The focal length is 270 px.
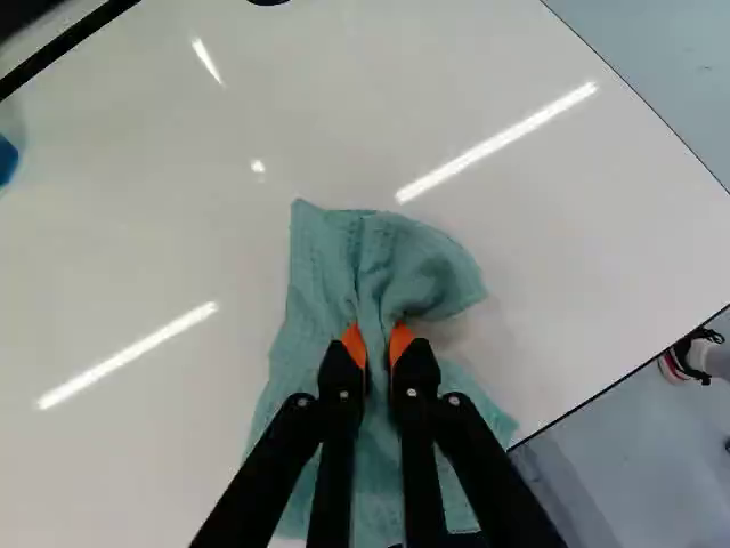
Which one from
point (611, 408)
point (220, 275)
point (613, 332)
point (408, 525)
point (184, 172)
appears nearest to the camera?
point (408, 525)

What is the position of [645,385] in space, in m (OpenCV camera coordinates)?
(0.873, 0.330, 0.858)

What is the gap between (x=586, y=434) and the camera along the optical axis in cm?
85.4

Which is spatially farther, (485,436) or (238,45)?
(238,45)

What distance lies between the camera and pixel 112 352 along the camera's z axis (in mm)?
230

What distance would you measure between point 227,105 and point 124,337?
0.235 m

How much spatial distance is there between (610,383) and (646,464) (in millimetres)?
1056

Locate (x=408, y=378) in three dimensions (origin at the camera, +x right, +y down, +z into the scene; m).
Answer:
(0.016, 0.046, 0.131)

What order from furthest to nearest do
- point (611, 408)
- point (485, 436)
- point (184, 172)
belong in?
point (611, 408)
point (184, 172)
point (485, 436)

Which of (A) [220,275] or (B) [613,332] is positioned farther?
(A) [220,275]

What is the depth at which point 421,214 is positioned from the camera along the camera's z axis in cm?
22.5

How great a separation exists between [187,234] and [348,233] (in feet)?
0.507

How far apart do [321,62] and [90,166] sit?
0.845 feet

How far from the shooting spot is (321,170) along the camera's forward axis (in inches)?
9.51

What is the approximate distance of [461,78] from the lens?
0.243 meters

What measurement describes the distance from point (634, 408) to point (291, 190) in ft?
3.918

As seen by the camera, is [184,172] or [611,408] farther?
[611,408]

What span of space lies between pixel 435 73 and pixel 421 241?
0.588 ft

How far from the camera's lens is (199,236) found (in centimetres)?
24.2

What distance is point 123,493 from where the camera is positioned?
20.7 centimetres

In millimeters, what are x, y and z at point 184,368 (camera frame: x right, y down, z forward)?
(-156, 70, 221)

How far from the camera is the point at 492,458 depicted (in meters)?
0.098

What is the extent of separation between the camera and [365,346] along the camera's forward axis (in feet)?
0.510
